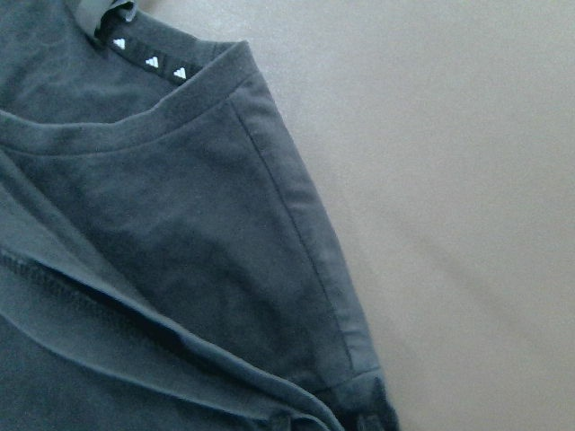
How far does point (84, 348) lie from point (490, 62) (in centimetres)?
21.2

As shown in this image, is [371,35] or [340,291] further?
[371,35]

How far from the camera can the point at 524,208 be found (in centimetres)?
16.8

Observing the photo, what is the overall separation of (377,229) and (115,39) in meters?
0.15

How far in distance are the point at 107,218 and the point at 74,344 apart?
0.05 meters

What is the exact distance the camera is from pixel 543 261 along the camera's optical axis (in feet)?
0.53

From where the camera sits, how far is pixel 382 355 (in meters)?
0.16

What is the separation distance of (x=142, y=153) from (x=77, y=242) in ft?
0.16

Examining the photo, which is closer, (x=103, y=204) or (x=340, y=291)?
(x=340, y=291)

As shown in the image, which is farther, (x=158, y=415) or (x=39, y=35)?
(x=39, y=35)

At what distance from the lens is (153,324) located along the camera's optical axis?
16.8 centimetres

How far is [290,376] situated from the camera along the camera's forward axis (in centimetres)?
16.0

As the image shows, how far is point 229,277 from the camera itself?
16.9 cm

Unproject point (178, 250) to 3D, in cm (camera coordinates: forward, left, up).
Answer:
(17.4, 4.6, -1.5)

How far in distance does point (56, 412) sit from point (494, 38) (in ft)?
0.81

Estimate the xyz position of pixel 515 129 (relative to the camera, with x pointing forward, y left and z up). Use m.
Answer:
(0.175, -0.096, 0.036)

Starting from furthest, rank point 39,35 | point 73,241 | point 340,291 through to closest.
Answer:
point 39,35, point 73,241, point 340,291

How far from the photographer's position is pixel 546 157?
171 millimetres

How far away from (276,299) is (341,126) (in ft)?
0.27

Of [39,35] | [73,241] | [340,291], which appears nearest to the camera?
[340,291]

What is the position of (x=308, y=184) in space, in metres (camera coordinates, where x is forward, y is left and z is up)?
(0.171, -0.008, 0.012)

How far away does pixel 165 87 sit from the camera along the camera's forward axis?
19.4cm

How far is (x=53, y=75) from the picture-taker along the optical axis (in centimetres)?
20.3
